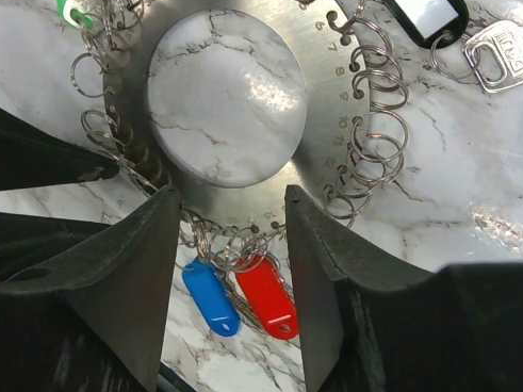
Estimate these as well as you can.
How far the fingers are from the red key at pixel x=262, y=287 (centimeters)? Answer: Approx. 8.9 centimeters.
What's the z-distance of the silver key at pixel x=518, y=47 from the camera (centimeters)? Answer: Approx. 15.0 centimeters.
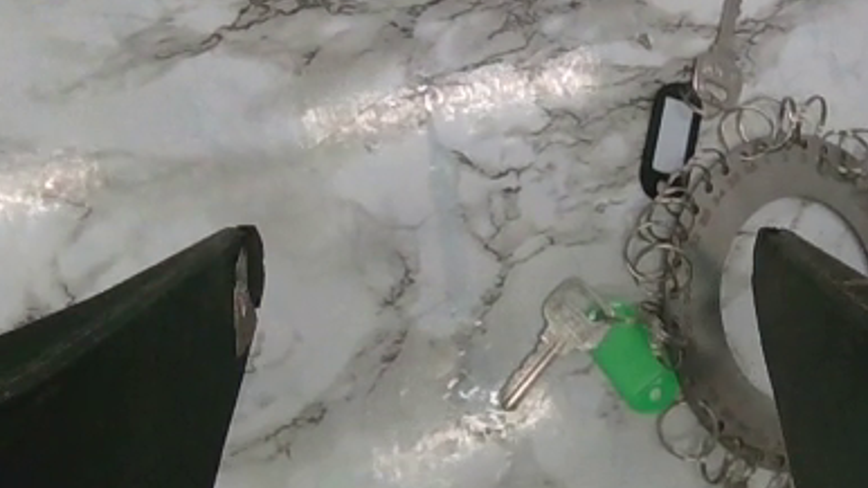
How far the fingers are from the black tag (centimeters)? Answer: Approx. 21.2 centimeters.
What's the z-distance of the silver key at pixel x=567, y=331 from the camera (centimeters)? Answer: Approx. 32.4 centimeters.
